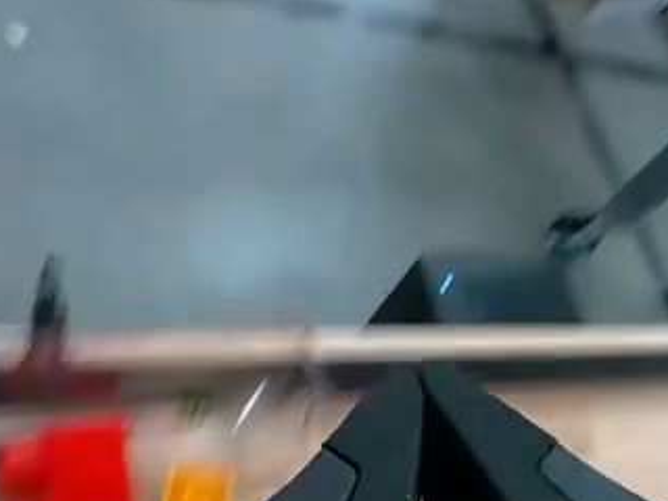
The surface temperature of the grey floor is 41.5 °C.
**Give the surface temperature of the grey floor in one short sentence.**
The grey floor's surface temperature is 41.5 °C.

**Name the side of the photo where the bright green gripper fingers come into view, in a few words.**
The gripper is black; bottom edge.

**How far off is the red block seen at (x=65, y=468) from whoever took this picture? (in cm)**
30.6

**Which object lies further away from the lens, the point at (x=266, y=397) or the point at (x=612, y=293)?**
point at (x=612, y=293)

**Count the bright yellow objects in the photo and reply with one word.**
One

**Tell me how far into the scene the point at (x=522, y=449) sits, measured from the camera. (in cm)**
7.1

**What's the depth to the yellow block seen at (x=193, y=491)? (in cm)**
32.7

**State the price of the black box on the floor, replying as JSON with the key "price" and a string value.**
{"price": "can't tell from the photo"}

